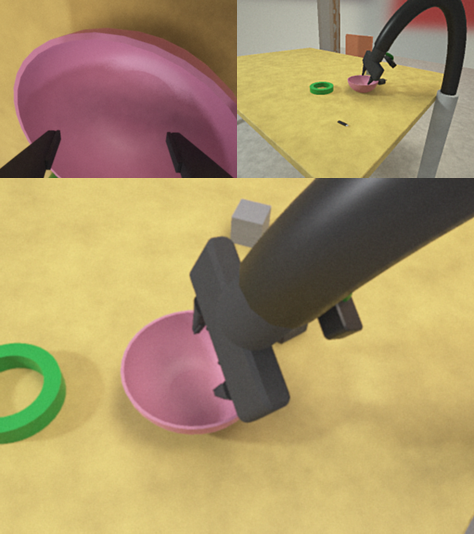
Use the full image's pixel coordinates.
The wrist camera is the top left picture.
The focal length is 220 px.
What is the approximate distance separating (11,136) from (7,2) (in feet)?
0.604

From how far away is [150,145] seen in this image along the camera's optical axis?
0.188 m

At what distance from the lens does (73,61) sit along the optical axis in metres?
0.152

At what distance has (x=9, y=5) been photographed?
173 mm

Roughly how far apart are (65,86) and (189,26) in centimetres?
9.5

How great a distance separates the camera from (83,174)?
0.186 meters

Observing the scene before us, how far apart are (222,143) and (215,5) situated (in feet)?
0.260

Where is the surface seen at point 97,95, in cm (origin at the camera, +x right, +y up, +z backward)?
(-1.7, -0.5, -18.2)

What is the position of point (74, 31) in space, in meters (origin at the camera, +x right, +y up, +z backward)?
(-0.032, 0.042, -0.163)

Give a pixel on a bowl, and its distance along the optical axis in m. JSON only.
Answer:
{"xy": [131, 115], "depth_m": 0.181}

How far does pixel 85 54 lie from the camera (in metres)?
0.147

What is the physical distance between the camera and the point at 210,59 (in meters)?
0.137

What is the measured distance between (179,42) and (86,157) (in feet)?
0.397

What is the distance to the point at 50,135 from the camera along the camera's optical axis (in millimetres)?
119

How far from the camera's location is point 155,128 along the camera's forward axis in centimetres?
17.8
